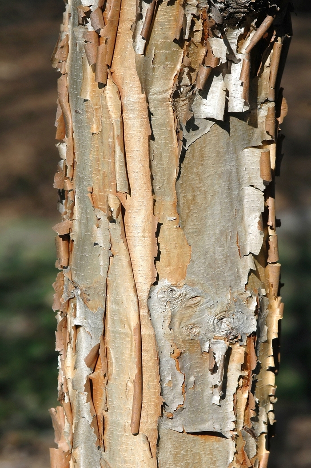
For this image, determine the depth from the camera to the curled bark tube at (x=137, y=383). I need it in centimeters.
56.4 cm
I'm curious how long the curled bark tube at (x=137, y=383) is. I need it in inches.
3.3 in
